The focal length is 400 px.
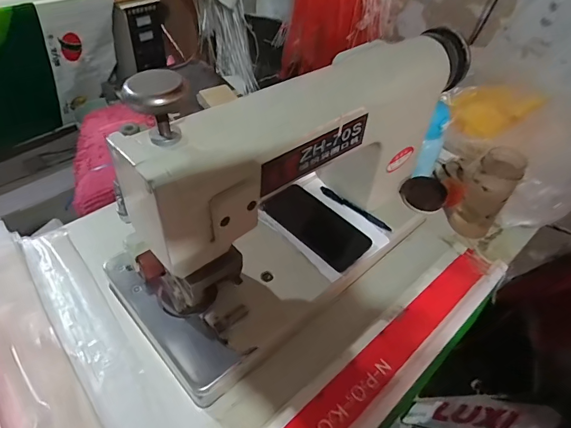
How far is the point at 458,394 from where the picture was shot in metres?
1.03

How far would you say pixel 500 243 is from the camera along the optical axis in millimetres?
667

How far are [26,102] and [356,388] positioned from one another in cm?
152.5

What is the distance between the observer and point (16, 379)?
17.27 inches

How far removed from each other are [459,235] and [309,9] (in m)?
0.71

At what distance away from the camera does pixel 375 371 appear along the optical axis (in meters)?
0.51

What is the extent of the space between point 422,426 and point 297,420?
0.71 metres

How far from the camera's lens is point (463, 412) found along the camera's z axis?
3.215 ft

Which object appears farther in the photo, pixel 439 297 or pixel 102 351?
pixel 439 297

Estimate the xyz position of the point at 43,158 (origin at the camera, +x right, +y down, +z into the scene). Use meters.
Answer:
(-0.970, -0.222, 1.593)

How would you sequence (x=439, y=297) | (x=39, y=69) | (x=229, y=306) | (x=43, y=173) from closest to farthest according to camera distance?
(x=229, y=306) → (x=439, y=297) → (x=39, y=69) → (x=43, y=173)

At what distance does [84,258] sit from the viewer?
604mm

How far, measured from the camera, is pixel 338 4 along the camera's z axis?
1.01 meters

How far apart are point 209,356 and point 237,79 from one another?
1.32m

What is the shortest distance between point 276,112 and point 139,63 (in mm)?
1374

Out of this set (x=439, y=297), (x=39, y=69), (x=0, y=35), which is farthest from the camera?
(x=39, y=69)

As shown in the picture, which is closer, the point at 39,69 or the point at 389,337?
the point at 389,337

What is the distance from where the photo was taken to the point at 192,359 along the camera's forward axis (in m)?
0.46

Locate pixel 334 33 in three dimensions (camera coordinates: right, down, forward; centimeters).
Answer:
(12.8, -47.5, 104.2)

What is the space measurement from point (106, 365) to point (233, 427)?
177mm

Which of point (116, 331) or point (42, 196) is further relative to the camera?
point (42, 196)

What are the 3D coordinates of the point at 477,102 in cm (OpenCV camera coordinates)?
(39.7, -23.1, 81.9)

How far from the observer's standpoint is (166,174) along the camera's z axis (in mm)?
324
